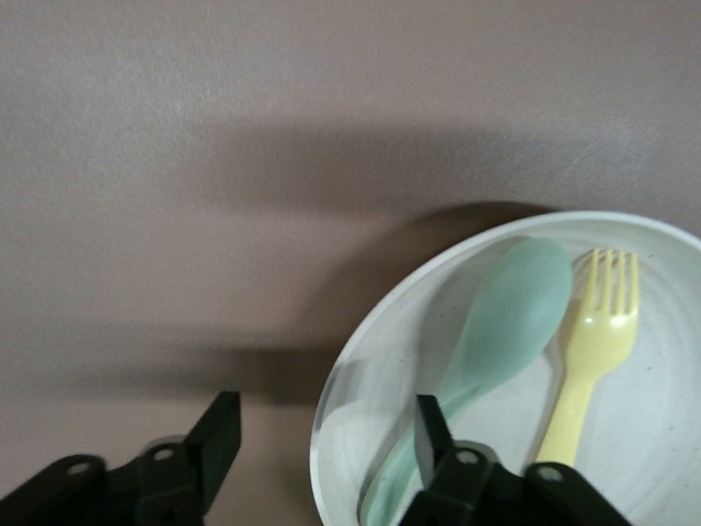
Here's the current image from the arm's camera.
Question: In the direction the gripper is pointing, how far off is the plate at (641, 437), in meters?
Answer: roughly 0.045 m

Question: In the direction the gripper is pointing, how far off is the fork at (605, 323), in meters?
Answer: roughly 0.017 m

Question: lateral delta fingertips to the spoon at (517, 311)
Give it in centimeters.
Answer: right 7.4 cm

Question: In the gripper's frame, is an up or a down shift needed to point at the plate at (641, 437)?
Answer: down

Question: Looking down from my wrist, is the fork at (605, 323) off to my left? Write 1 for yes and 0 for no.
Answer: 0

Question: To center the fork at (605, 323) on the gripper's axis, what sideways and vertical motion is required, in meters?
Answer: right 0.116 m, up 0.037 m

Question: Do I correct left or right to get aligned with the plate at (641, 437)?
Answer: right

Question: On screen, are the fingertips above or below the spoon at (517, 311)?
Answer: below

